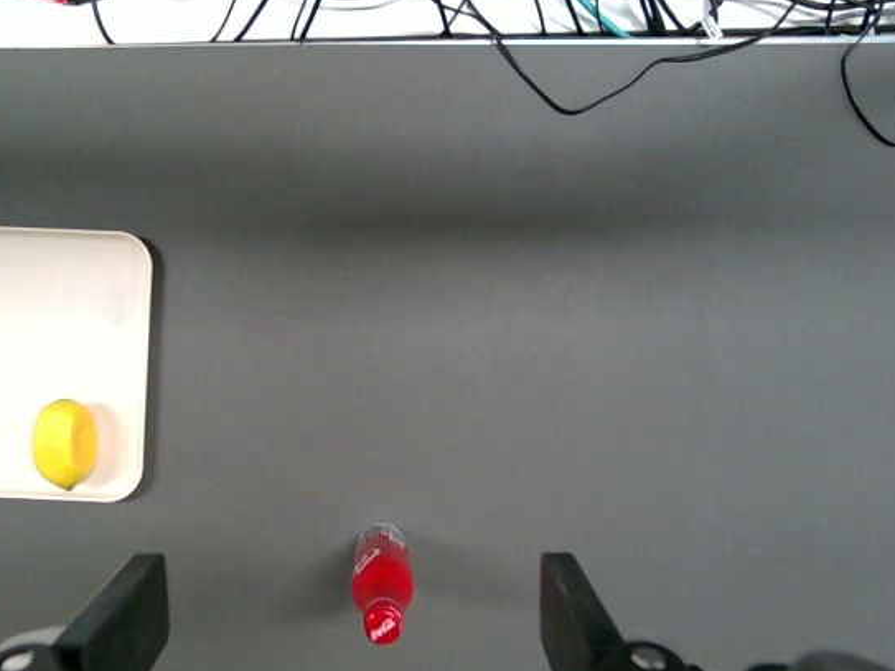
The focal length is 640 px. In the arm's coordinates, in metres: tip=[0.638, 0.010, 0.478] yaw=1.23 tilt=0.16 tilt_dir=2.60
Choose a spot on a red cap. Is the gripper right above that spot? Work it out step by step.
Red cap: pixel (384, 614)
Where the gripper would land: (365, 415)
Offset right in the image ~ 0.013 m
Offset up in the image ~ -0.127 m
Image right, in the arm's axes = (cos(yaw), sin(yaw)) = (cos(1.23), sin(1.23)) = (0.334, 0.942)
Image up, in the arm's axes = (-sin(yaw), cos(yaw)) = (-0.942, 0.334)
Move = offset right * image right + offset up * image up = 0.013 * (0.334, 0.942) + (-0.127) * (-0.942, 0.334) = (0.124, -0.030) m
Target = tip + move = (0.638, 0.010) + (0.124, -0.030) = (0.762, -0.020) m
Distance to move = sqrt(0.124**2 + (-0.030)**2) = 0.128 m
Lined up (within 0.02 m)? 0.128 >= 0.02, so no
